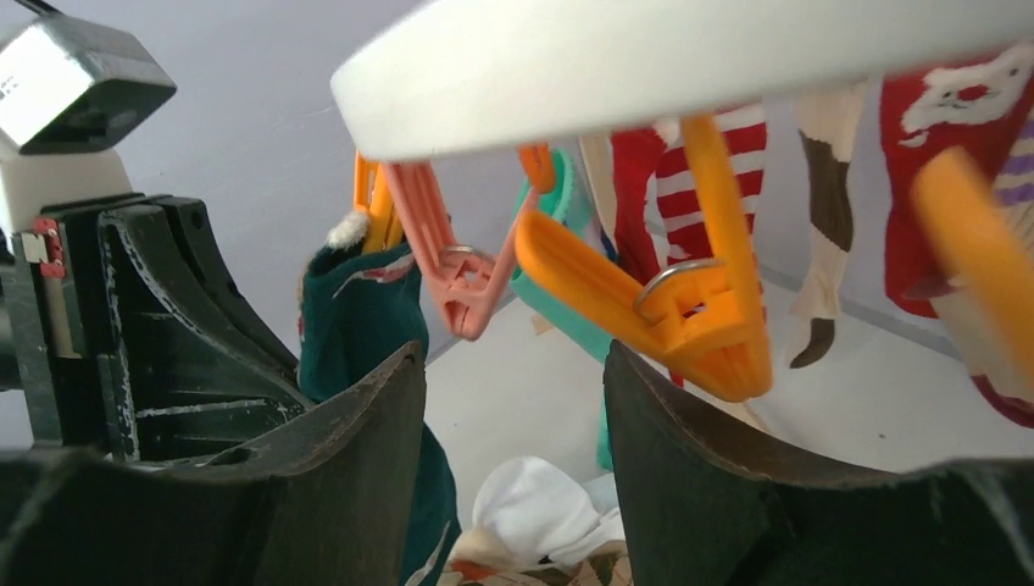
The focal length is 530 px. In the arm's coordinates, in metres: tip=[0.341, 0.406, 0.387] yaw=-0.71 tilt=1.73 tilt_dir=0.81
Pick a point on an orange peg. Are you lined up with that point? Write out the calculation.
Orange peg: pixel (683, 307)
Where the gripper would land if lowered straight down: below the image
Offset right in the image ≈ 0.044 m
Offset up in the image ≈ -0.022 m (measured parallel to the ground, though from here the point appears above the landing spot)
Image right, in the arm's axes = (cos(yaw), sin(yaw)) = (cos(-0.71), sin(-0.71)) = (0.758, -0.652)
Image up, in the arm's axes = (-sin(yaw), cos(yaw)) = (0.652, 0.758)
Move = offset right × image right + offset up × image up = 0.044 × (0.758, -0.652) + (-0.022) × (0.652, 0.758) = (0.019, -0.045) m
Goal = tip + move = (0.341, 0.406) + (0.019, -0.045) = (0.360, 0.361) m
Distance to move = √(0.019² + (-0.045)²) = 0.049 m
Lined up (within 0.02 m)? 0.049 ≥ 0.02, so no
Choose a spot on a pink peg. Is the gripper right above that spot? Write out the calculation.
Pink peg: pixel (445, 261)
Where the gripper would land if lowered straight down: below the image
Offset right in the image ≈ -0.012 m
Offset up in the image ≈ 0.014 m
Image right, in the arm's axes = (cos(yaw), sin(yaw)) = (cos(-0.71), sin(-0.71)) = (0.758, -0.652)
Image up, in the arm's axes = (-sin(yaw), cos(yaw)) = (0.652, 0.758)
Move = offset right × image right + offset up × image up = -0.012 × (0.758, -0.652) + 0.014 × (0.652, 0.758) = (0.000, 0.018) m
Goal = tip + move = (0.341, 0.406) + (0.000, 0.018) = (0.341, 0.424) m
Distance to move = √(0.000² + 0.018²) = 0.018 m
Lined up (within 0.02 m)? 0.018 < 0.02, so yes
